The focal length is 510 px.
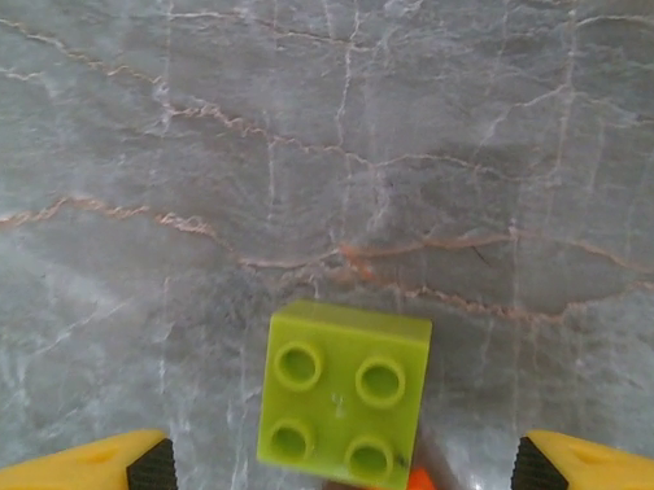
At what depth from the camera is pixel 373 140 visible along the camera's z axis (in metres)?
0.112

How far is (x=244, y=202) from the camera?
0.120 metres

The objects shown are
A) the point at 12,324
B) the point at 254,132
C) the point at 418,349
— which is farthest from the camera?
the point at 12,324

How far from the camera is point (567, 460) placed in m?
0.074

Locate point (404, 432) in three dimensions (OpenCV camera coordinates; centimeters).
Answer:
(1.5, 3.6, 9.6)

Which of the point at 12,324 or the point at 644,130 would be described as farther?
the point at 12,324

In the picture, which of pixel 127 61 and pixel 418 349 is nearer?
pixel 418 349

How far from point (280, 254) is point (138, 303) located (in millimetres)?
41

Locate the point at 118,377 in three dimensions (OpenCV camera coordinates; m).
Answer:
(-0.055, 0.035, 0.133)

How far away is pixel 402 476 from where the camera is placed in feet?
0.319

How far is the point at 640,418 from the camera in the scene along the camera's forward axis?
10.4 centimetres

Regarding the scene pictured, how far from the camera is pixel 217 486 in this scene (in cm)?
12.9

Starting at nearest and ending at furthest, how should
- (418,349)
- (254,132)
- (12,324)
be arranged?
(418,349), (254,132), (12,324)

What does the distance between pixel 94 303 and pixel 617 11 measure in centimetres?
13.7

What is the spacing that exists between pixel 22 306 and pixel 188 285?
50mm

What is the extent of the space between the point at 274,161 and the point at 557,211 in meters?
0.063

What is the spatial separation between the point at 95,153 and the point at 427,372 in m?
0.097

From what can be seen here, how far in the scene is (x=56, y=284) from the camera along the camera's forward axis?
0.442ft

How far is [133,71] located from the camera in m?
0.124

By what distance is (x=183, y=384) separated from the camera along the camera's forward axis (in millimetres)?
128

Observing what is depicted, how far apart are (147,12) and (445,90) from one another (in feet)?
0.238

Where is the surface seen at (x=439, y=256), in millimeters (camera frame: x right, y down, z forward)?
(25, 2, 111)

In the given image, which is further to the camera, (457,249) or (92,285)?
(92,285)
